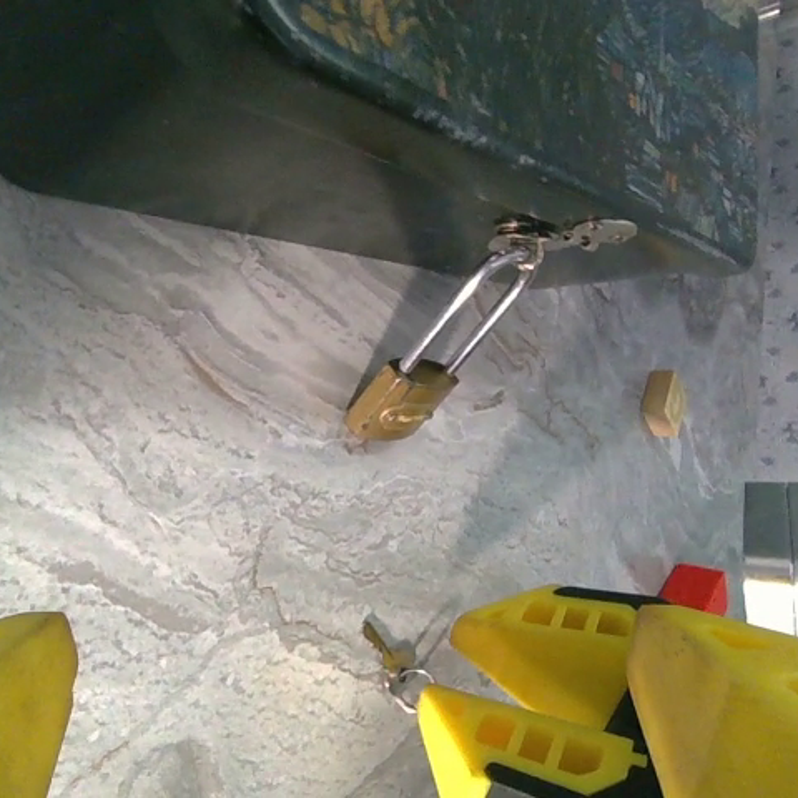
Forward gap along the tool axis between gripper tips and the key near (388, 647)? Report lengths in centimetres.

9.3 centimetres more.

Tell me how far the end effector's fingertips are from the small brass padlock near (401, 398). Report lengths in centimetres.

That's about 11.0 centimetres.

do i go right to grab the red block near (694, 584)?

yes

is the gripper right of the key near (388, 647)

no

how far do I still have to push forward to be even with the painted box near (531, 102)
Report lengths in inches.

Something like 2.5 inches.

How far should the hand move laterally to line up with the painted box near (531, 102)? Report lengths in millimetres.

Approximately 34 millimetres to the right.

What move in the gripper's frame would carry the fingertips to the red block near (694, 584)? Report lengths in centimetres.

Go 22.5 centimetres to the right, 21.2 centimetres down and 24.9 centimetres forward.

